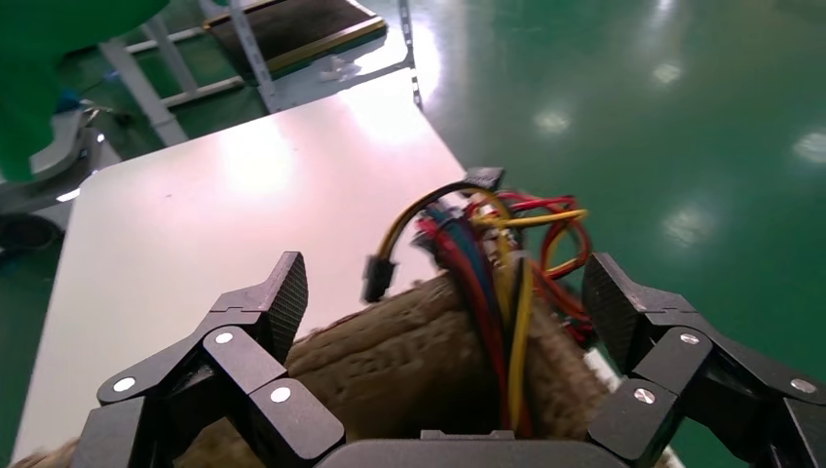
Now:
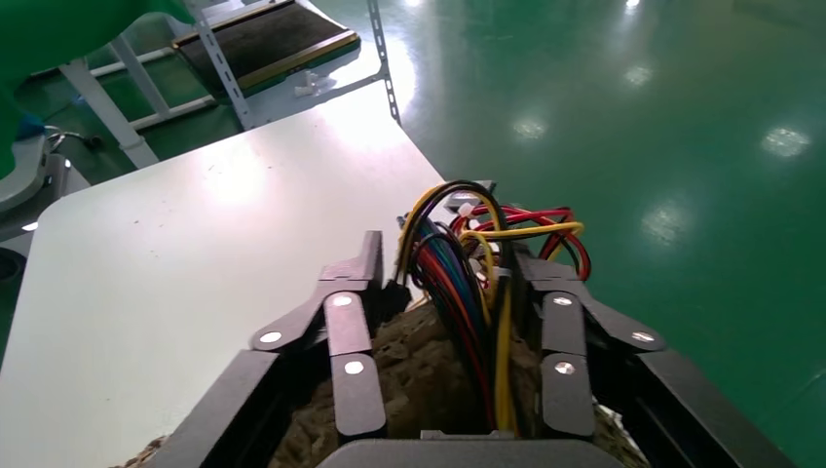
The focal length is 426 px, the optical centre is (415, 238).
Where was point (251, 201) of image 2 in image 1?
[276, 181]
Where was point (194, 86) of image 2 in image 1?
[222, 66]
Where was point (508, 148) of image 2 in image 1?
[530, 142]
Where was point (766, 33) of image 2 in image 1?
[807, 33]
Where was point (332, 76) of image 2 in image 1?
[357, 62]
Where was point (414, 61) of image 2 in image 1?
[440, 50]
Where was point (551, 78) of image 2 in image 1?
[578, 72]
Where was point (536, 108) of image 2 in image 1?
[560, 102]
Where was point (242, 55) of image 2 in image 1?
[270, 38]
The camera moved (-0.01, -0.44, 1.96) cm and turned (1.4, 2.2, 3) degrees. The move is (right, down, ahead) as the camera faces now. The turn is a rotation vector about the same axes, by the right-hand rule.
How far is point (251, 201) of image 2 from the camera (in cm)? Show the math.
Same point in image 1: (276, 181)
Lens distortion: small
Corrected for the turn = (276, 181) rotated by (-1.4, -2.2, -3) degrees = (256, 199)
Parallax in x = 256 - 251 = 5 px, too small to triangulate
Depth: about 64.3 cm
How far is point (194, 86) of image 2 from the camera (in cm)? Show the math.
Same point in image 1: (222, 66)
Lens distortion: small
Corrected for the turn = (222, 66) rotated by (-1.4, -2.2, -3) degrees = (195, 86)
Parallax in x = 195 - 194 = 1 px, too small to triangulate
Depth: about 227.1 cm
